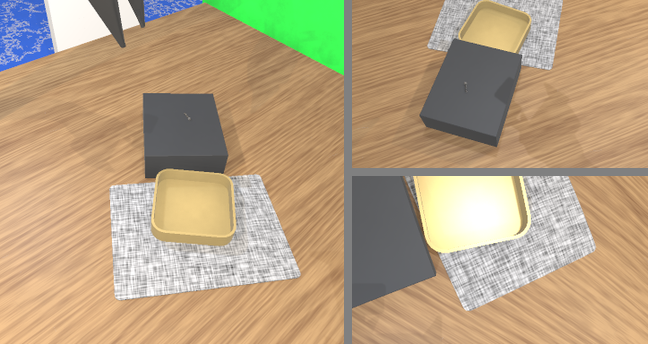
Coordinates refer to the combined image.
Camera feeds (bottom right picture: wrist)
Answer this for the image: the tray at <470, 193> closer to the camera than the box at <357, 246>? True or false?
false
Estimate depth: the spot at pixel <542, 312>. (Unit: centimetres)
Along the camera's viewing axis, the spot at pixel <542, 312> is 40.2 centimetres out.
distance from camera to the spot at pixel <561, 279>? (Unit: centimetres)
The spot at pixel <561, 279> sits 40.6 centimetres from the camera.
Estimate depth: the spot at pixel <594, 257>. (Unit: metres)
From the viewpoint of this photo, the spot at pixel <594, 257> is 0.416 metres away.
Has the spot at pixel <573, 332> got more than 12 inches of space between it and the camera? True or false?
true
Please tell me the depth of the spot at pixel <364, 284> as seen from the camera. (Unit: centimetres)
From the lens, the spot at pixel <364, 284> is about 29.9 centimetres away.
